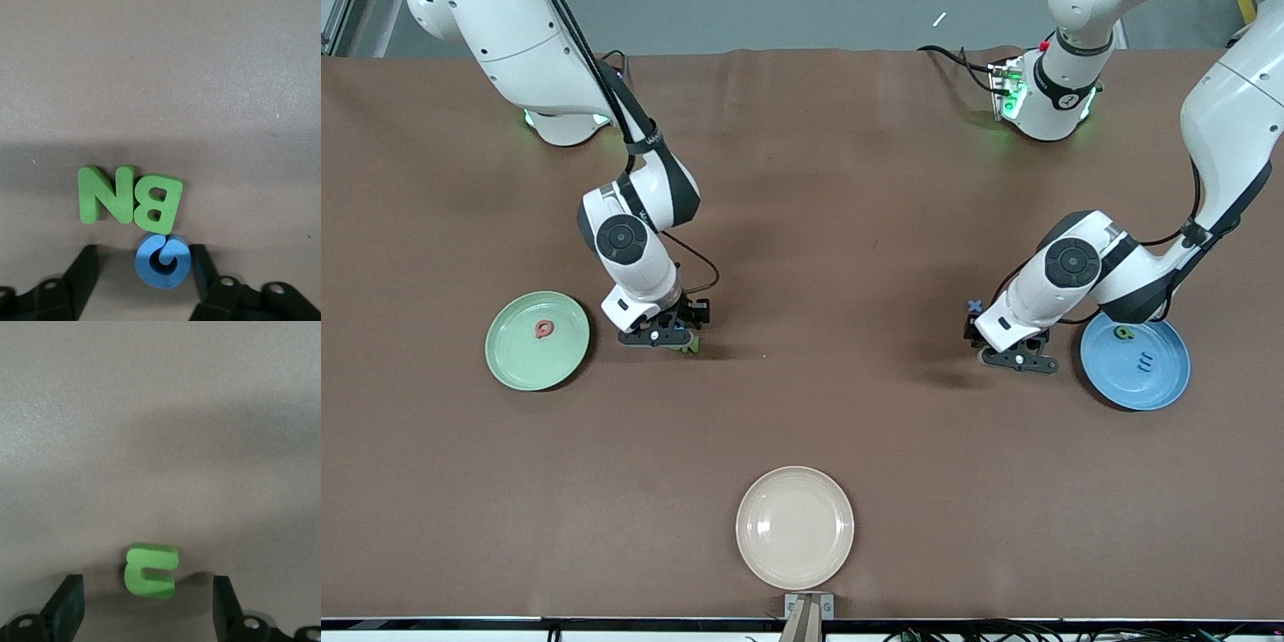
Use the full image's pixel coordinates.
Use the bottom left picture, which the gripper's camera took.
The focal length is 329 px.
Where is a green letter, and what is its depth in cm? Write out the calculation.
Pixel: (135, 571)
Opposite edges: (146, 596), (154, 545)
Size in the image = √((154 - 146)² + (596 - 545)²) = 52 px
Real size ≈ 2.5 cm
Distance = focal length × real size / size in the image = 329 × 2.5 / 52 = 15.8 cm
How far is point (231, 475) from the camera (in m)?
0.153
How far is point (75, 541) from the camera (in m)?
0.157
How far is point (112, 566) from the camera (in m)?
0.159
